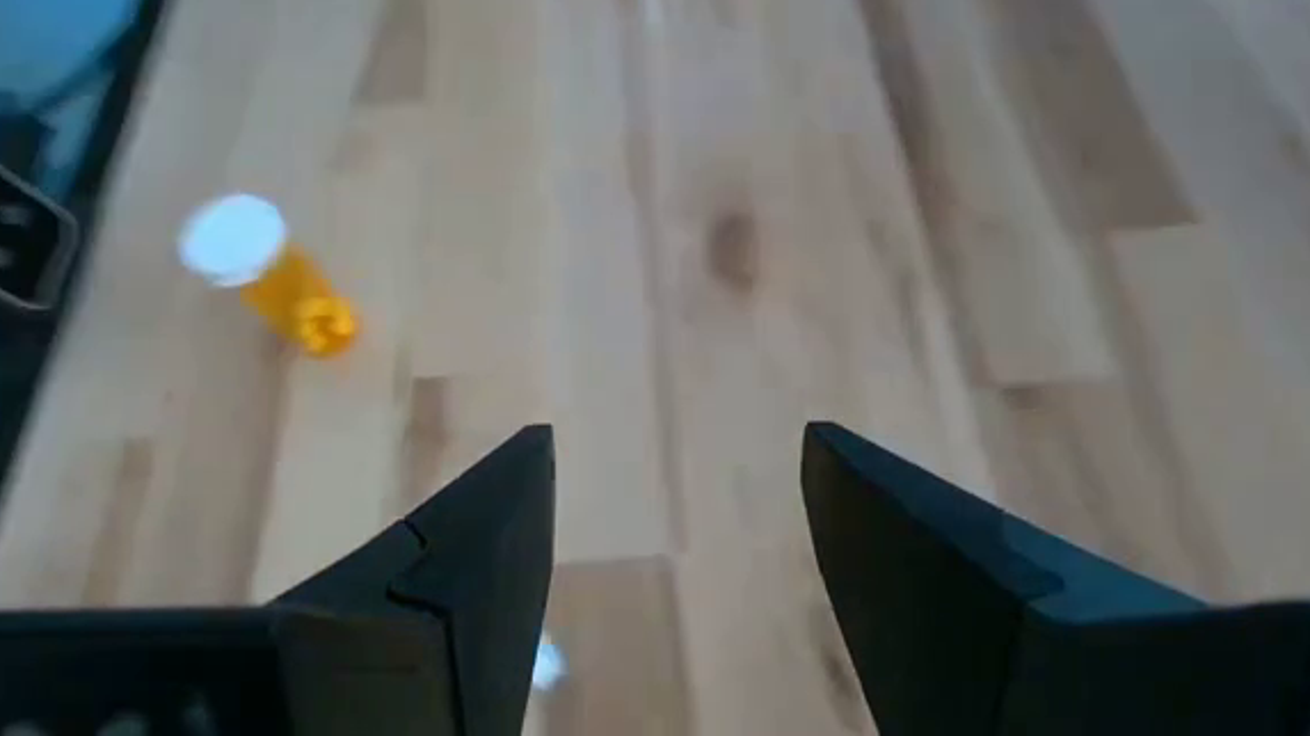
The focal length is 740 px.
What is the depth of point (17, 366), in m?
0.269
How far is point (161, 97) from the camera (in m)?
0.328
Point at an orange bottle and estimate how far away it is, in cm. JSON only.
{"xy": [236, 248], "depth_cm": 20.5}
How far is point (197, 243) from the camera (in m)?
0.207
